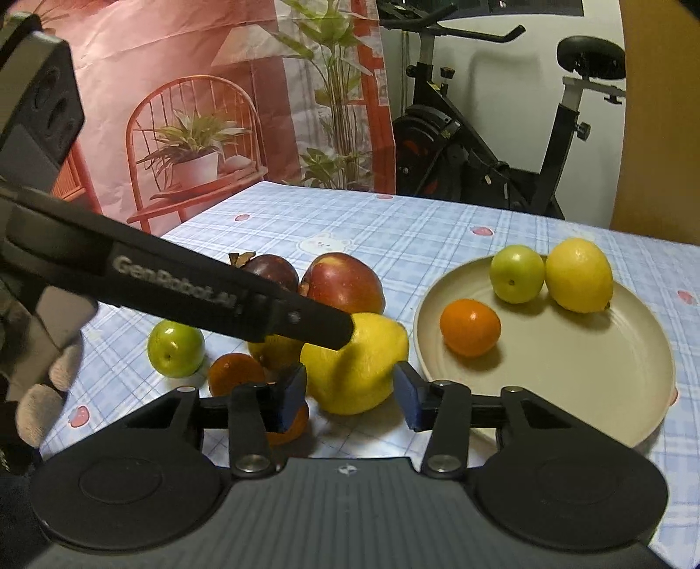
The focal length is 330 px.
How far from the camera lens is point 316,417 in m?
0.19

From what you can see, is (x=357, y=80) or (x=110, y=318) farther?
(x=357, y=80)

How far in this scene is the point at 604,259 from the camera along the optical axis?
18.7 cm

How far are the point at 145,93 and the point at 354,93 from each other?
0.67m

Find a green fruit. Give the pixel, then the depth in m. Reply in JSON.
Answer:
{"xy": [175, 348], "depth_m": 0.206}

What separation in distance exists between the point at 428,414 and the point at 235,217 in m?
0.48

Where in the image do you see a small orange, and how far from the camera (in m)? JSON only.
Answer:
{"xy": [236, 372], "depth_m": 0.186}

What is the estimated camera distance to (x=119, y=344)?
10.40 inches

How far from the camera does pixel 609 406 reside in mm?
143

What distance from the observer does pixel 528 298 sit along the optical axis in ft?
0.72

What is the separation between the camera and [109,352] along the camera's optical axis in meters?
0.26

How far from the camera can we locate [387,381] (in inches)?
6.44

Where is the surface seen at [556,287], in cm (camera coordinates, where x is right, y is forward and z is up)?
(15.5, 20.8, 0.4)

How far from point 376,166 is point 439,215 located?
82.9 cm

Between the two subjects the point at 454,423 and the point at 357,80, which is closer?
the point at 454,423

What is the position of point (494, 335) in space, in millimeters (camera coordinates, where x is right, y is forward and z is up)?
(91, 186, -26)

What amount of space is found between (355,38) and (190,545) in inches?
47.90

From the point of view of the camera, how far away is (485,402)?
87 mm

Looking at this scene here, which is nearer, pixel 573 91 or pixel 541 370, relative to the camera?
pixel 541 370
